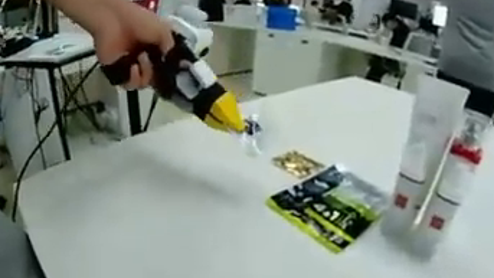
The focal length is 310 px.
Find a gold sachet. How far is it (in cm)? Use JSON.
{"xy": [298, 163], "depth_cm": 48.1}
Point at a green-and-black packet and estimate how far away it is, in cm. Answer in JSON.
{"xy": [330, 206], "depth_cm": 38.5}
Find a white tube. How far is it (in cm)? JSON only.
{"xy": [427, 163], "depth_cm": 29.2}
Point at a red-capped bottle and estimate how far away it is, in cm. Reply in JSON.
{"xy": [454, 183], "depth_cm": 26.4}
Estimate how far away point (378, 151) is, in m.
0.546
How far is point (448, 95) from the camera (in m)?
0.273
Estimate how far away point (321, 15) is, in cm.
446.6
